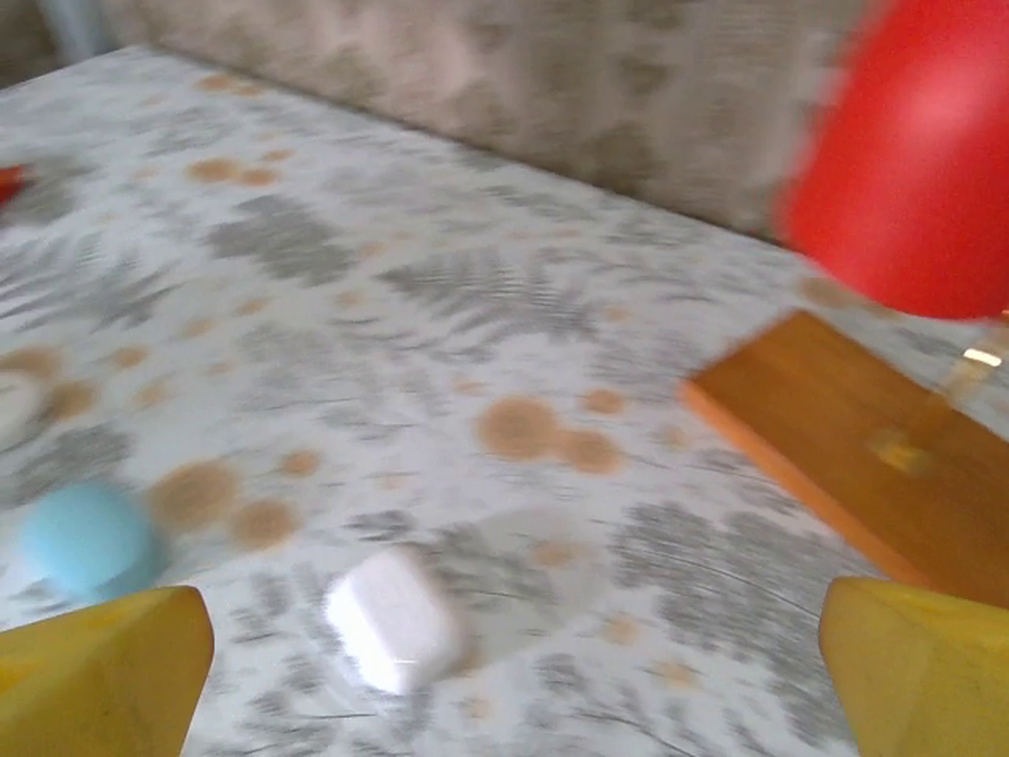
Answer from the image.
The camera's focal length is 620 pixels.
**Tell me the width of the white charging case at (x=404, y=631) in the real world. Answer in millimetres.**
Around 48 millimeters.

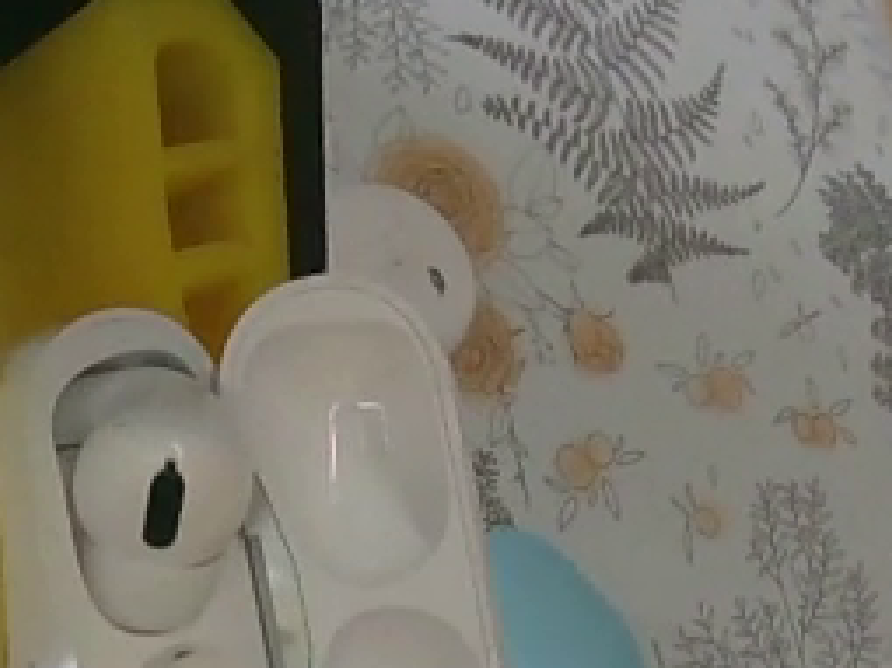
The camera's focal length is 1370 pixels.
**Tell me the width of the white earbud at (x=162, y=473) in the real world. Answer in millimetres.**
Around 15 millimeters.

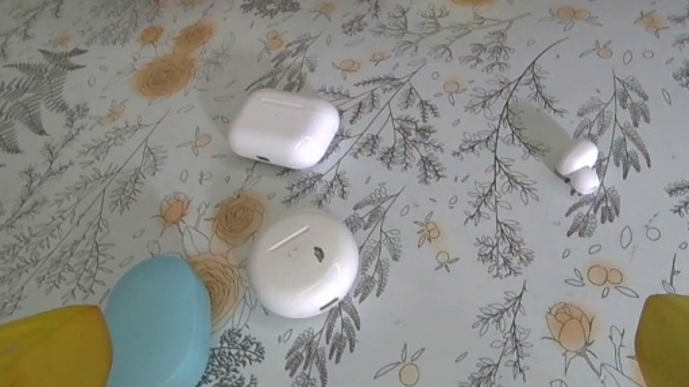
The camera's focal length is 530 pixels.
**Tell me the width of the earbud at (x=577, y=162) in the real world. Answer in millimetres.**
Around 20 millimeters.

